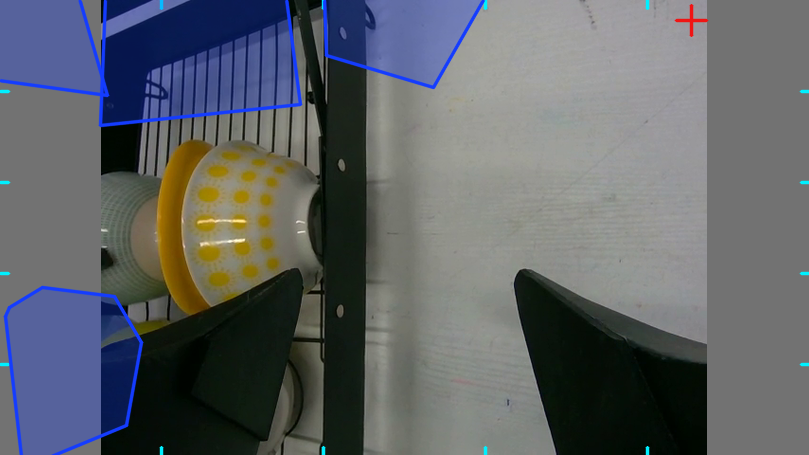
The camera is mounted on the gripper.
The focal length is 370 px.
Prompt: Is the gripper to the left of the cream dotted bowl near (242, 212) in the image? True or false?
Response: false

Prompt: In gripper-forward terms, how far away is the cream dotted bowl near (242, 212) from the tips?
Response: roughly 56 mm

